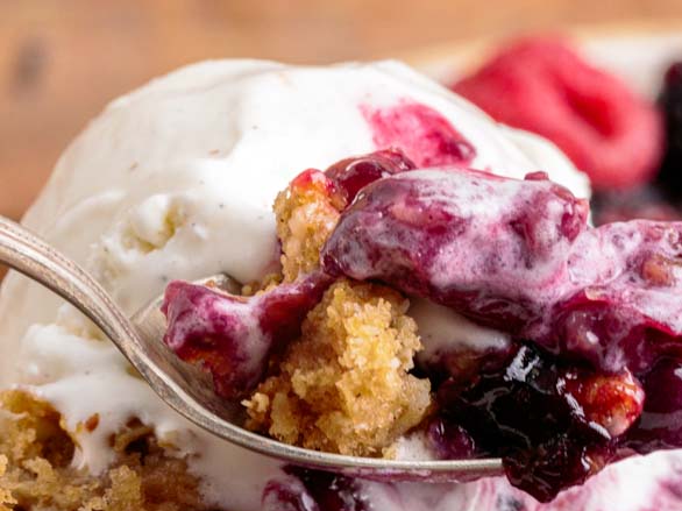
The raspberry located at 572,108 — real length, in centimetres? Number only.
Answer: 2.1
Estimate depth: the raspberry located at 572,108. I need it in centimetres. Number only.
Answer: 25.8
